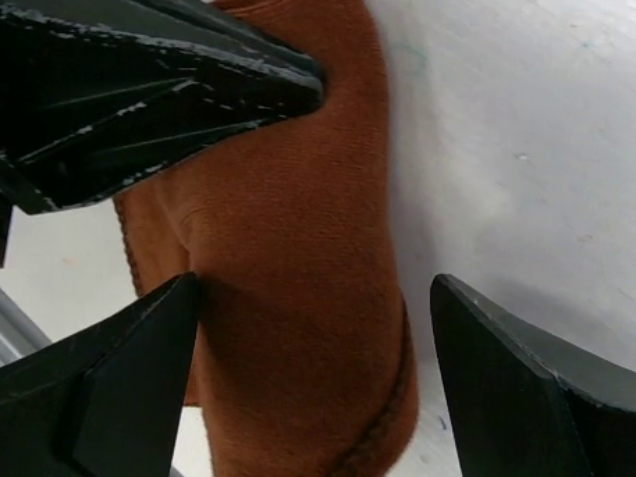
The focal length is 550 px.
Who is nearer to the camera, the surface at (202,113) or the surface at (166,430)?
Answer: The surface at (166,430), it seems.
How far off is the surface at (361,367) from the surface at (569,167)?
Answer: It's about 8.1 centimetres.
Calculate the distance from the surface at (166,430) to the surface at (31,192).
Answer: I get 7.0 centimetres.
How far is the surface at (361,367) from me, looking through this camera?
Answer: It's about 15.0 centimetres away.
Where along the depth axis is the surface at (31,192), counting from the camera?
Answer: Depth: 14.0 centimetres.
